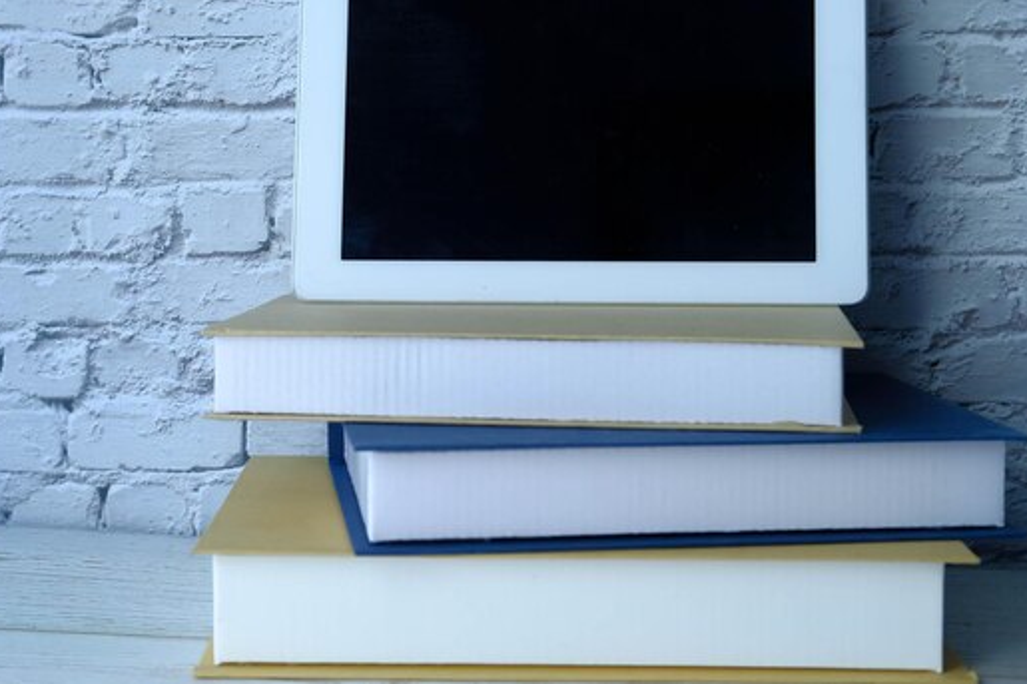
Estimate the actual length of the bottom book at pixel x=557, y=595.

26.4 centimetres

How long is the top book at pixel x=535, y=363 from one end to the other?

22.9 centimetres

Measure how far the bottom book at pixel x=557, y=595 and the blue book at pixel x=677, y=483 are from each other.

6.0 centimetres

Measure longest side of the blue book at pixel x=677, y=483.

24.2 centimetres

